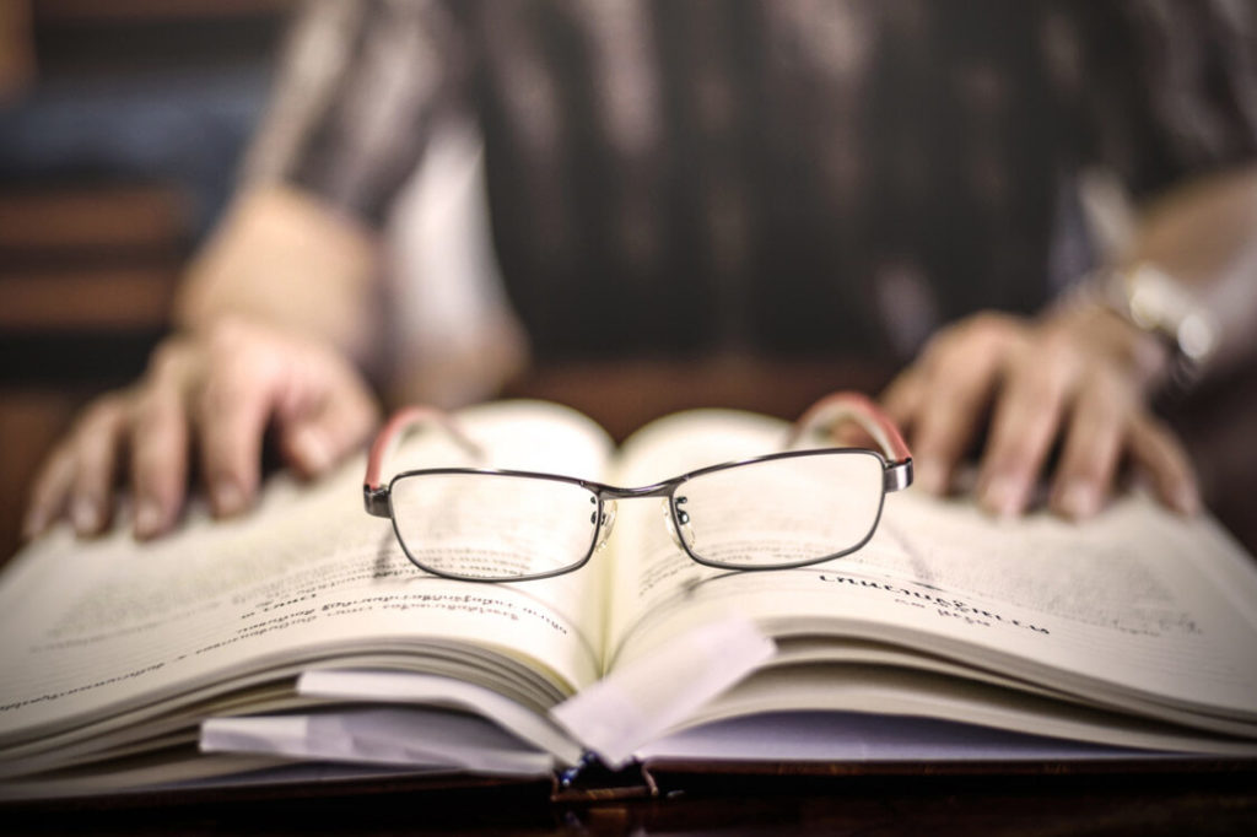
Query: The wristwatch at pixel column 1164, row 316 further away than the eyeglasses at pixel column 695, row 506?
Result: yes
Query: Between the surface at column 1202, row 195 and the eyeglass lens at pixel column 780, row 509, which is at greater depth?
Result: The surface at column 1202, row 195.
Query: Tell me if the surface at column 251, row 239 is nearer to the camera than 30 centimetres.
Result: no
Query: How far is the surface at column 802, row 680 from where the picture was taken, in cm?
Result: Roughly 19.2 centimetres from the viewpoint.
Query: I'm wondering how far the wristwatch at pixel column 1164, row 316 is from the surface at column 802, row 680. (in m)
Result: Somewhere around 0.215 metres.
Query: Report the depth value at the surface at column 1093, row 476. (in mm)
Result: 268 millimetres or so.
